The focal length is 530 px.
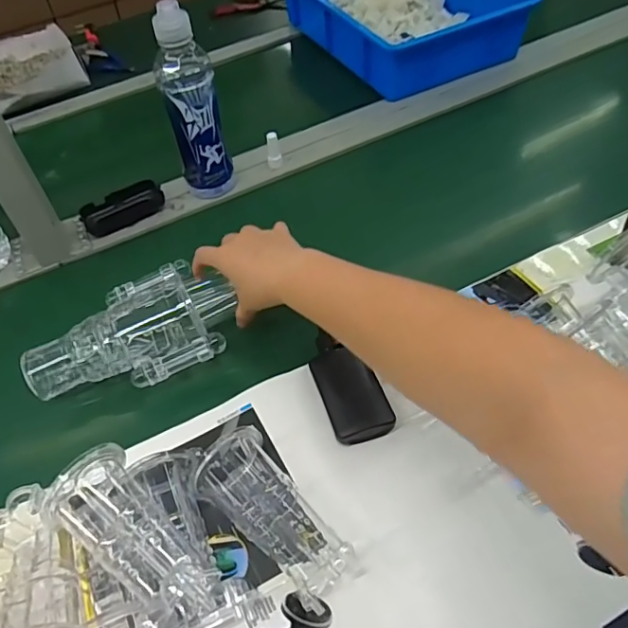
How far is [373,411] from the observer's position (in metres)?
0.47

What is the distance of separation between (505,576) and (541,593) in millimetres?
25

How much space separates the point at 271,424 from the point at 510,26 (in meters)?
0.74

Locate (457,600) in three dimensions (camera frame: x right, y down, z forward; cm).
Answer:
(10.6, 21.5, 40.1)

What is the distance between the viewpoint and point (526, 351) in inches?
11.65

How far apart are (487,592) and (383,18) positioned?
3.079 feet

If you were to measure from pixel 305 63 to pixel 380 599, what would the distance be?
99.4 cm

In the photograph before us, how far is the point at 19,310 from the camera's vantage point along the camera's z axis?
0.71m

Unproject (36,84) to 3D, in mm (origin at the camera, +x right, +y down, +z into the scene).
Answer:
(-484, -399, 892)

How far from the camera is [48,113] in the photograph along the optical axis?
88.9 centimetres

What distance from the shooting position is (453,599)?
0.40 meters

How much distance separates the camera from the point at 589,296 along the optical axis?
51.6 centimetres

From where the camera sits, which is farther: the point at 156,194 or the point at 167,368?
the point at 156,194

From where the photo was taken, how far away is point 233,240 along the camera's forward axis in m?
0.53

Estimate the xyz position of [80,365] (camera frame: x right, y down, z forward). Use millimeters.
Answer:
(-229, 50, 500)

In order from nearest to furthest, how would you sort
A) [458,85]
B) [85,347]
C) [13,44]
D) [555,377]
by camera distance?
[555,377]
[85,347]
[458,85]
[13,44]

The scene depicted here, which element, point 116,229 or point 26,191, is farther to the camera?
point 116,229

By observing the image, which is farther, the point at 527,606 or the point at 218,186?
the point at 218,186

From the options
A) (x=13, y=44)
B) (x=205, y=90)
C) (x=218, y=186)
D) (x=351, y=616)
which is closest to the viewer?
(x=351, y=616)

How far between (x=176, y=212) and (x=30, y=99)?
432 millimetres

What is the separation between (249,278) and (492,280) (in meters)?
0.28

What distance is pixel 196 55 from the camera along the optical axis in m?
0.60

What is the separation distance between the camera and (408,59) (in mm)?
803
